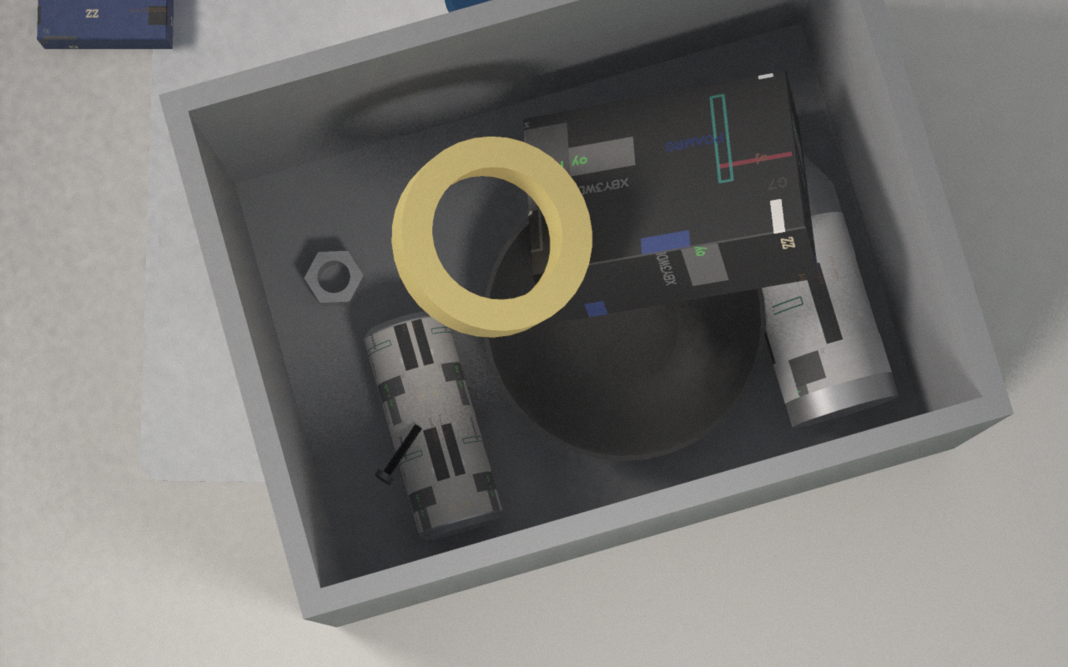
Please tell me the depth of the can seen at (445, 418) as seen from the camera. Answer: 1.61 m.
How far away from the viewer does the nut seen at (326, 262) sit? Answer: 1.66 m.
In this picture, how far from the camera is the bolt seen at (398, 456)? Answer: 1.60 m.
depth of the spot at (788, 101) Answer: 1.56 m.
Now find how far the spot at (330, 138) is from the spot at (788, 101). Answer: 0.28 m.
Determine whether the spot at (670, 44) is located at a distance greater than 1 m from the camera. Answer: Yes.
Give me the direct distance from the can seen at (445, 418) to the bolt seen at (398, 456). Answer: 0.04 m.
